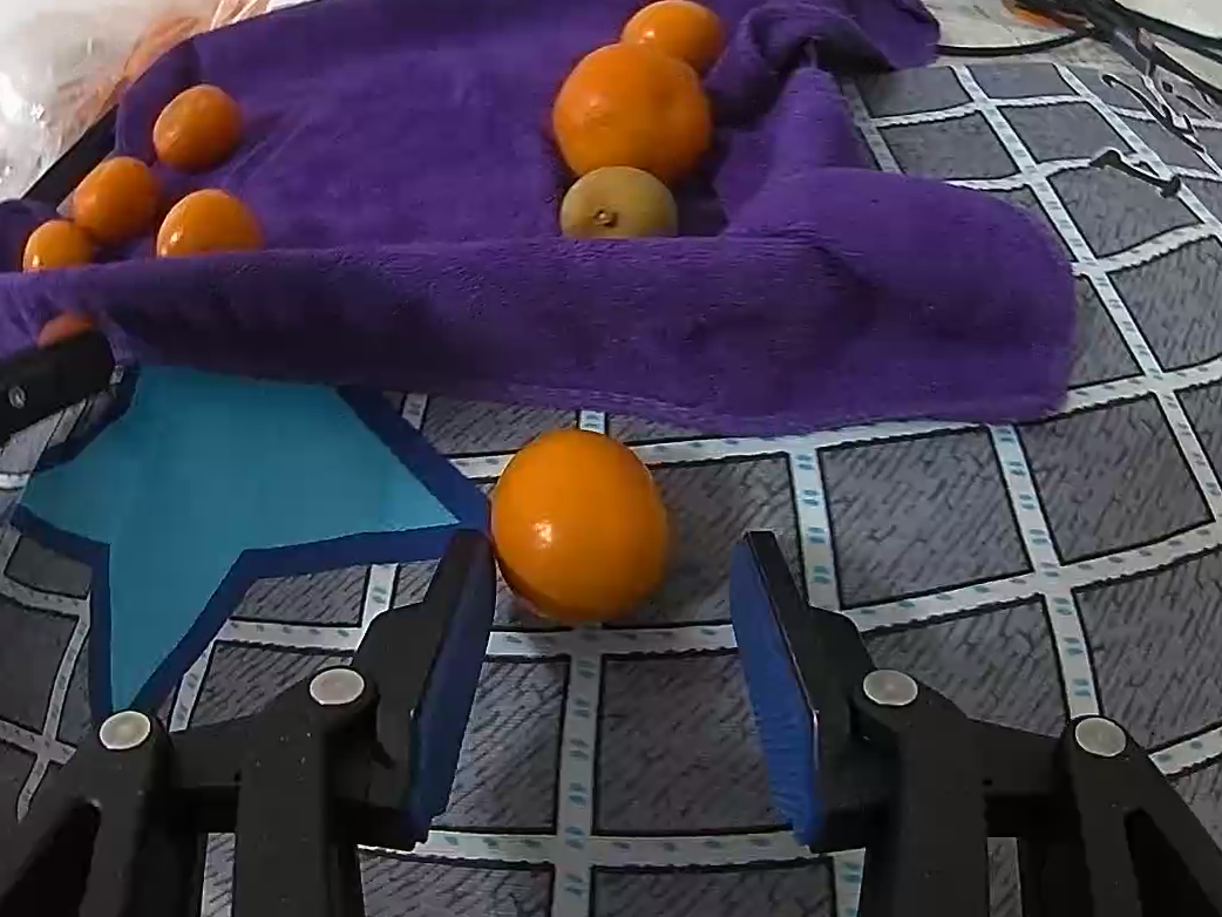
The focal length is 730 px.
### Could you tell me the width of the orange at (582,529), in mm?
27 millimeters.

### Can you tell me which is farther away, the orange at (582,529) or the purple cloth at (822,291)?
The purple cloth.

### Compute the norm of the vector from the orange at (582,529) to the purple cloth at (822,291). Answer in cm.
6.0 centimeters.

